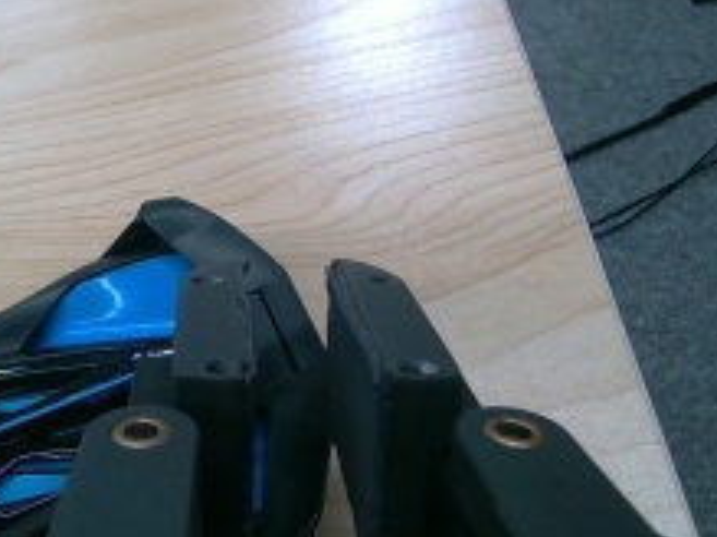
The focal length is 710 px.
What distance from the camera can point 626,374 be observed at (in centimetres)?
13.8

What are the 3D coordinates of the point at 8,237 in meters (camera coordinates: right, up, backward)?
(-0.089, 0.008, -0.168)

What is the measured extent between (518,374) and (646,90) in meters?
1.100

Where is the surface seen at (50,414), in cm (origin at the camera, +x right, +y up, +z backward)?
(-4.2, -2.0, -9.2)

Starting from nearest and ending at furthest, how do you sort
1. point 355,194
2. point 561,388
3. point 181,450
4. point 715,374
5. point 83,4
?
point 181,450
point 561,388
point 355,194
point 83,4
point 715,374

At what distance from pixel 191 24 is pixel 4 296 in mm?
103

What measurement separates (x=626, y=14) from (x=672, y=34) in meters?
0.079

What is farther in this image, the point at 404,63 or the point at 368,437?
the point at 404,63

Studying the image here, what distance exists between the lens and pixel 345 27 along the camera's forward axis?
203 millimetres

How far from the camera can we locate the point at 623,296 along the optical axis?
3.075 feet

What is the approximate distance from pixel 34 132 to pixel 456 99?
11.5 centimetres

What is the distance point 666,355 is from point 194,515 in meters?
0.907

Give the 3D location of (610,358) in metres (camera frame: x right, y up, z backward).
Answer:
(0.045, -0.016, -0.140)

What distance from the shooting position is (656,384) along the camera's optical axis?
0.868m

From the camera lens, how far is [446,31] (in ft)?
0.649

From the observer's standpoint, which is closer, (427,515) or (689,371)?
(427,515)

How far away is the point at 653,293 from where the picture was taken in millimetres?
936

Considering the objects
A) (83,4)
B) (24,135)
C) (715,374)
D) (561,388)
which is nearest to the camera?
(561,388)

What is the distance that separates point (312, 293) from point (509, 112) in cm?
6.7

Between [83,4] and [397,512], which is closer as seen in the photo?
[397,512]

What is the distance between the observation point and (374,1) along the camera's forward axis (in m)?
0.209

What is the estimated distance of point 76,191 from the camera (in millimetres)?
175

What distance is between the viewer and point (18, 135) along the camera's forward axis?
190mm
